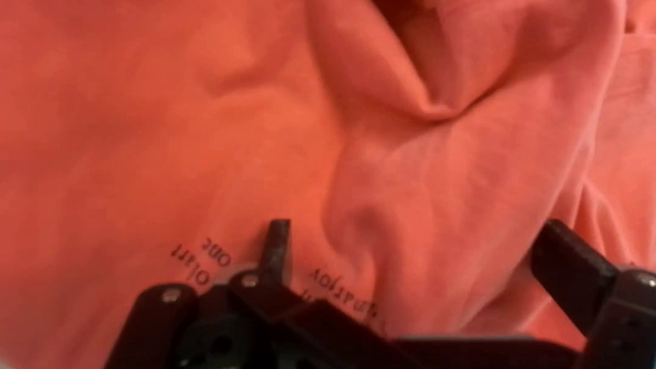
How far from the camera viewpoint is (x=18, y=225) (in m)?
0.15

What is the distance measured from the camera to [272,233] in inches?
5.60

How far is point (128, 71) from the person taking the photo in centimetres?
15.1

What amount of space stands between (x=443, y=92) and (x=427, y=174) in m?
0.03

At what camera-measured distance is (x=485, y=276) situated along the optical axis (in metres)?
0.15

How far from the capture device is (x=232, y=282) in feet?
0.38

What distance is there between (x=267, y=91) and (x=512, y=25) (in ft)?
0.28

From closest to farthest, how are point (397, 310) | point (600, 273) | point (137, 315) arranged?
point (137, 315) → point (600, 273) → point (397, 310)

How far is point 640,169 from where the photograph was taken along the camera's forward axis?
0.704ft

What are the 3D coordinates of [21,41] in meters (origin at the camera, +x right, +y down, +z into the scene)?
(-0.098, -0.045, 0.142)

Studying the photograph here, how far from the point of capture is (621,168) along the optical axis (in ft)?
0.70

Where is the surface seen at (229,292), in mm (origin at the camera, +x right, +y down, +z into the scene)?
(-25, 27, 113)

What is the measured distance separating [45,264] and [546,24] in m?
0.18

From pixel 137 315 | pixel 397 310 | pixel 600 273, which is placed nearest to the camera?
pixel 137 315

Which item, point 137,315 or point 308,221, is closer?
point 137,315

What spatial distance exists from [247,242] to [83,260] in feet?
0.18

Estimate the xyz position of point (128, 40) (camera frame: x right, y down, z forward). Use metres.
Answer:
(-0.067, -0.048, 0.150)

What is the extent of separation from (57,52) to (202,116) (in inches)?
1.94

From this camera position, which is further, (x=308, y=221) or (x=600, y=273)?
(x=308, y=221)

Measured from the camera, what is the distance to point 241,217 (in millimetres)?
157

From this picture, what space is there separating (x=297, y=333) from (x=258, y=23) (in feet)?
0.36

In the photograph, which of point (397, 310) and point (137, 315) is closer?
point (137, 315)

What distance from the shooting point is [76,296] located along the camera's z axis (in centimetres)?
15.2
